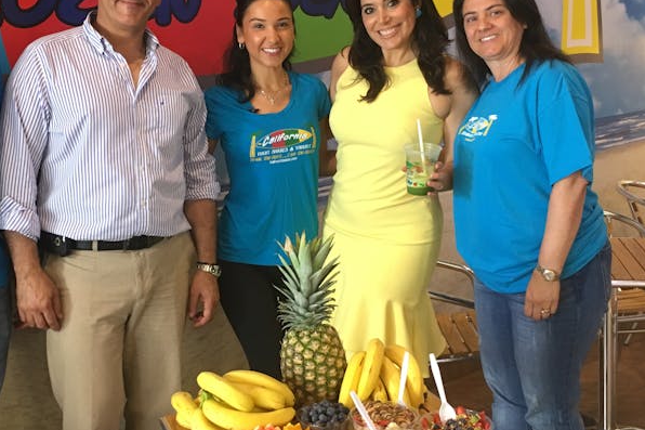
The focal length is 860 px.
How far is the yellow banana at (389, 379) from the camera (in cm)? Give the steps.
Edge pixels: (390, 359), (389, 401)
Physical span across the line of sight ≈ 9.8 cm
Span in pixels = √((390 − 389)² + (401 − 359)²) = 42 px
Depth = focal length × physical span / span in pixels = 860 × 9.8 / 42 = 200.7 cm
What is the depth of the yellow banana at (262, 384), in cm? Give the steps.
Edge pixels: (228, 372), (294, 405)
Physical span across the line of sight ≈ 17.0 cm
Span in pixels = √((294 − 228)² + (405 − 372)²) = 74 px
Depth = focal length × physical span / span in pixels = 860 × 17.0 / 74 = 197.6 cm
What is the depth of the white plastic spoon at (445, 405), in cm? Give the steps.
Edge pixels: (433, 354), (449, 421)
Physical span across the line of sight ≈ 14.5 cm
Span in pixels = √((449 − 433)² + (421 − 354)²) = 69 px
Depth = focal length × physical span / span in pixels = 860 × 14.5 / 69 = 180.7 cm
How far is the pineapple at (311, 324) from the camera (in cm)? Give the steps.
Edge pixels: (304, 234), (307, 405)
Physical span across the line of sight ≈ 38.6 cm
Span in pixels = √((307 − 304)² + (405 − 234)²) = 171 px
Depth = focal length × physical span / span in pixels = 860 × 38.6 / 171 = 194.1 cm
